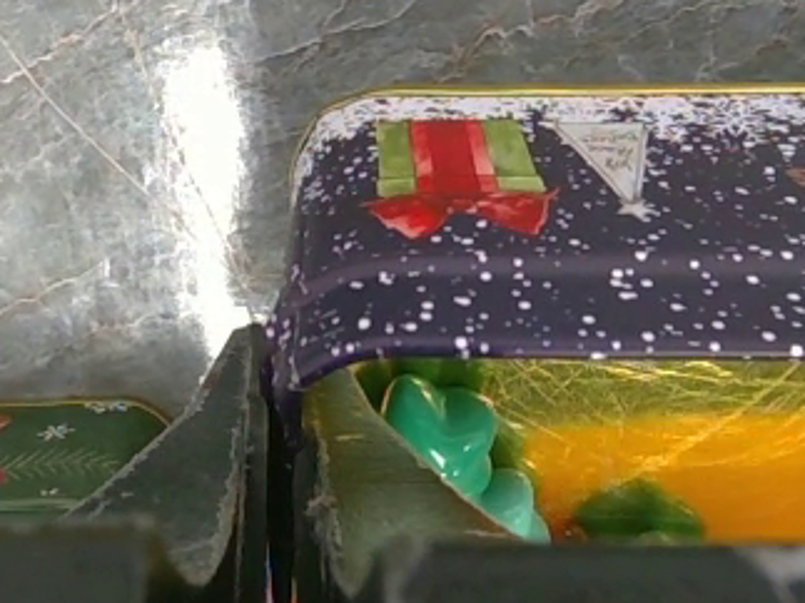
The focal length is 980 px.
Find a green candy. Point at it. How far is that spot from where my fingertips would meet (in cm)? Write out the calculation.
Where the fingertips would meet: at (287, 352), depth ≈ 14.9 cm
Green candy: at (447, 424), depth ≈ 16.5 cm
Forward = object depth - fingertip depth = 16.5 - 14.9 = 1.6 cm
Right of the fingertips ≈ 2.7 cm
Down from the fingertips ≈ 1.4 cm
Total distance = √(forward² + right² + down²) = √(1.6² + 2.7² + 1.4²) = 3.4 cm
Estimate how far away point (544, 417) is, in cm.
18.6
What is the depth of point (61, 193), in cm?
19.8
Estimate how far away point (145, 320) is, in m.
0.20
